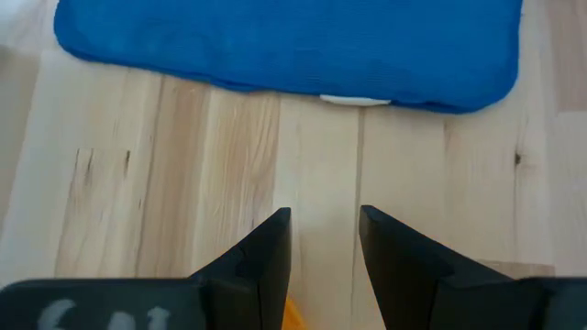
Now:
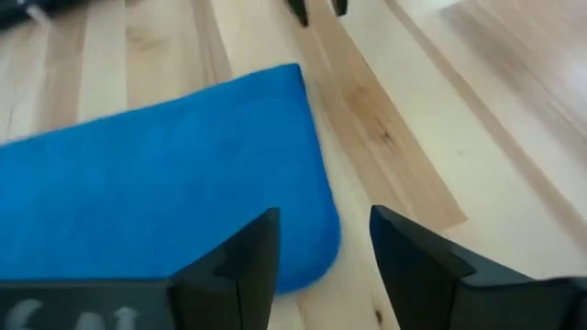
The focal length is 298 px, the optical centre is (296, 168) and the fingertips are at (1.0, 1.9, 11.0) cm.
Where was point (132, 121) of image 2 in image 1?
out of view
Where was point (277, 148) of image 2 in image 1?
out of view
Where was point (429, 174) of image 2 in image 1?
out of view
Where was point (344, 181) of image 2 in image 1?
[535, 33]
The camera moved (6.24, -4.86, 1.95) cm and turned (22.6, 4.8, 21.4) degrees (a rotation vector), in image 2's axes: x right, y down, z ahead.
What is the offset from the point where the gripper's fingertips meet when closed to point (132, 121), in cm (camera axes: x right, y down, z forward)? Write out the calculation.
Same point in image 1: out of view, so can't triangulate
Estimated depth ~ 21.5 cm
Right of the camera = (x - centre x) * depth / focal length = (132 - 296) * 21.5 / 298 = -11.8 cm
Down from the camera = (y - centre y) * depth / focal length = (121 - 168) * 21.5 / 298 = -3.4 cm
Offset = (right, down, depth) - fingertips = (-11.8, -3.4, 21.5) - (1.0, 1.9, 11.0) = (-12.8, -5.3, 10.5) cm
Would closing now pinch that exact spot? no
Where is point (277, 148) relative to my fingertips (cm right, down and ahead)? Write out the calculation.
Same point in image 1: out of view, so can't triangulate
Estimated depth ~ 17.8 cm
Right of the camera = (x - centre x) * depth / focal length = (277 - 296) * 17.8 / 298 = -1.1 cm
Down from the camera = (y - centre y) * depth / focal length = (148 - 168) * 17.8 / 298 = -1.2 cm
Offset = (right, down, depth) - fingertips = (-1.1, -1.2, 17.8) - (1.0, 1.9, 11.0) = (-2.1, -3.1, 6.8) cm
Would closing now pinch that exact spot? no
